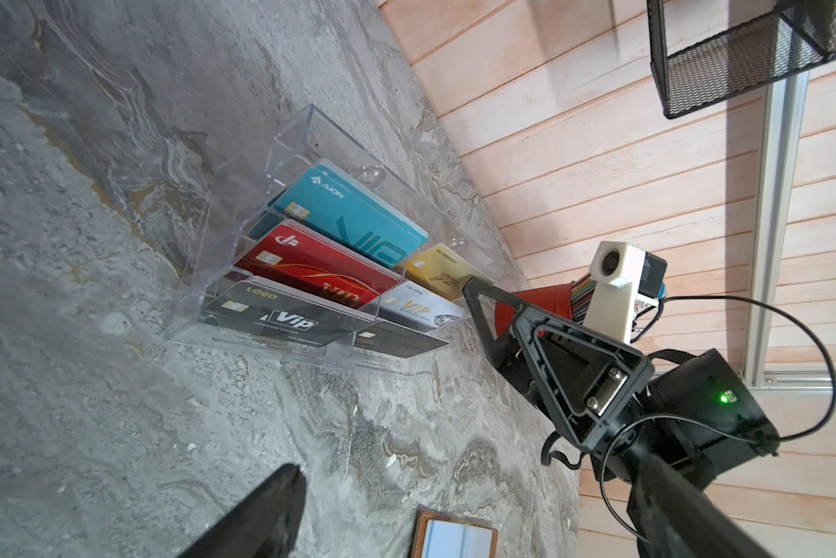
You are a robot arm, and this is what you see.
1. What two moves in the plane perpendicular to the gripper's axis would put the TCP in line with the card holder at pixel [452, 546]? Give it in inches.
The alignment correction needed for the card holder at pixel [452, 546] in the tool frame is 0.5 in left and 11.2 in down.
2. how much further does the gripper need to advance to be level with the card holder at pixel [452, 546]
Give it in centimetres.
It's 13.4 cm.
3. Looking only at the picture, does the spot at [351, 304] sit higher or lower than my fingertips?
The spot at [351, 304] is higher in the picture.
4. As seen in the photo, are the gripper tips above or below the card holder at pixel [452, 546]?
The gripper tips appear above the card holder at pixel [452, 546] in the photo.
